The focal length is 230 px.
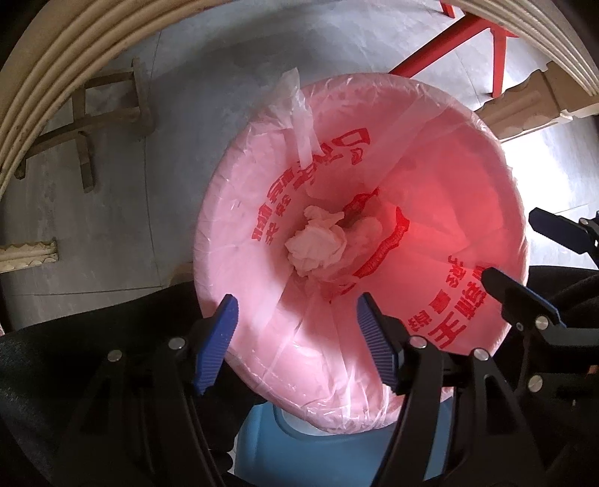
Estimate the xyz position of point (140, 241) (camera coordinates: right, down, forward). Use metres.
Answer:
(-0.339, -0.001, 0.407)

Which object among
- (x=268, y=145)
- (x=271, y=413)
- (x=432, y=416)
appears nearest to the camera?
(x=432, y=416)

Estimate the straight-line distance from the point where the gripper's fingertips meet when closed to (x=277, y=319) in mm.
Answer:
88

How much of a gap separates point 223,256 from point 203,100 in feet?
1.329

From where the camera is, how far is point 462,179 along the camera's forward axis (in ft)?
0.544

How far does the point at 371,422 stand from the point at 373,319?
116 mm

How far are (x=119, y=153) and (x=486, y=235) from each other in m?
0.665

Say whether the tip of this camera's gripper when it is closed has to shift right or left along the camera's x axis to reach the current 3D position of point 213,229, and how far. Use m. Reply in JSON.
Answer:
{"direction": "left", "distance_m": 0.049}

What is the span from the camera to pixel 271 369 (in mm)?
147

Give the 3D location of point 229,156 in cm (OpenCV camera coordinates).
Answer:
(-3.9, -4.7, 11.8)

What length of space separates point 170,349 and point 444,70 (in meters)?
0.658

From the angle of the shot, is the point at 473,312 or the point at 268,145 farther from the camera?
the point at 473,312

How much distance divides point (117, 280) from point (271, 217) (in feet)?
1.533

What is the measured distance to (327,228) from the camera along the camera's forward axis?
310mm

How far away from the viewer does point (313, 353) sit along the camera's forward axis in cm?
20.1

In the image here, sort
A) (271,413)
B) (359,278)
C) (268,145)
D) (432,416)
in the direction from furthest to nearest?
(359,278) > (271,413) > (268,145) > (432,416)

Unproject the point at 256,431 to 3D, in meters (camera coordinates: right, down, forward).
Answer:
(-0.058, 0.257, 0.229)

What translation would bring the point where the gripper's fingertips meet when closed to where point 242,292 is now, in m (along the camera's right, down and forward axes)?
(-0.041, 0.003, 0.032)

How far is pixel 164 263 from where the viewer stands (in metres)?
0.410

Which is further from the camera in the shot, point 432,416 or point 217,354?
point 217,354

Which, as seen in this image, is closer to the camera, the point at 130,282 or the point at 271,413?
the point at 271,413

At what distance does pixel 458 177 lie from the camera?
169mm

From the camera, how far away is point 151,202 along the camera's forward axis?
399 millimetres

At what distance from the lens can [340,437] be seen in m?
0.204

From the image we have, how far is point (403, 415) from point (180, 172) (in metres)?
0.471

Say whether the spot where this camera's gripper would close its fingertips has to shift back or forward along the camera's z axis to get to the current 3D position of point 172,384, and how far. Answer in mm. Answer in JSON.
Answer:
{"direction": "back", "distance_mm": 80}

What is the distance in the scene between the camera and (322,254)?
1.024ft
